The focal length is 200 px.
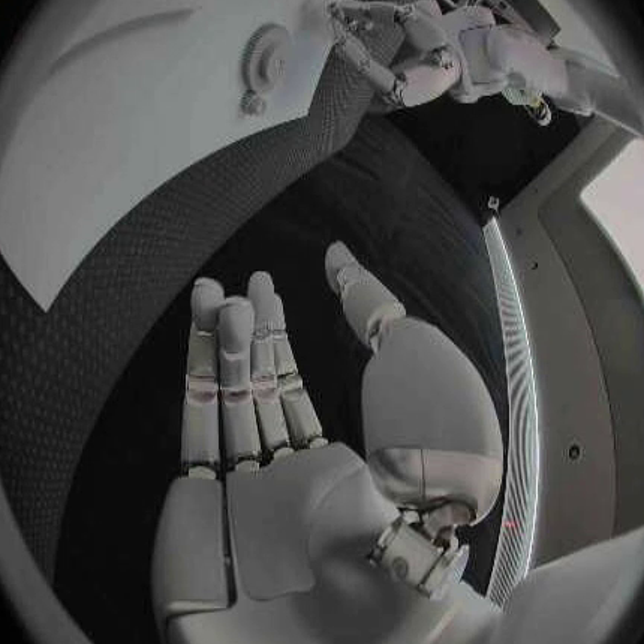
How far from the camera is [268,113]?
19.9cm

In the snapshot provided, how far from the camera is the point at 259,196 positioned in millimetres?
332

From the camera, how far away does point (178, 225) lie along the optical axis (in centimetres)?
18.6

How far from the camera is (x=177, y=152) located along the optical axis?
4.88 inches

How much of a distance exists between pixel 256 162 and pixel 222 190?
0.069 meters

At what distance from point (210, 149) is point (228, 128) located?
27mm

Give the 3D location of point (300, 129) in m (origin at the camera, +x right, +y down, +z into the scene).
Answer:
(-0.042, -0.282, 0.302)

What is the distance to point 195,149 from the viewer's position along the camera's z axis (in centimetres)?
14.1

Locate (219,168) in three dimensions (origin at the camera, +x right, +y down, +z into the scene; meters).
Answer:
(-0.123, -0.146, 0.195)

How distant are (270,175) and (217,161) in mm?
151

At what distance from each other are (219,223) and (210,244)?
0.096 feet

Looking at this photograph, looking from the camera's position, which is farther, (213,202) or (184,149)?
(213,202)

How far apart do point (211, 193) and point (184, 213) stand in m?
0.043

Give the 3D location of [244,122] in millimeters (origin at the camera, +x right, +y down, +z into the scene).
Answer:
(-89, -182, 176)

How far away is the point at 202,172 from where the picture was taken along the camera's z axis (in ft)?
0.576

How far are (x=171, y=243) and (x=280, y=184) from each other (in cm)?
26.2

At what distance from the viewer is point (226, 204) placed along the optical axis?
0.253 meters

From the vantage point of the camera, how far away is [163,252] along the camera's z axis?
0.600 ft

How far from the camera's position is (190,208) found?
19.0 centimetres
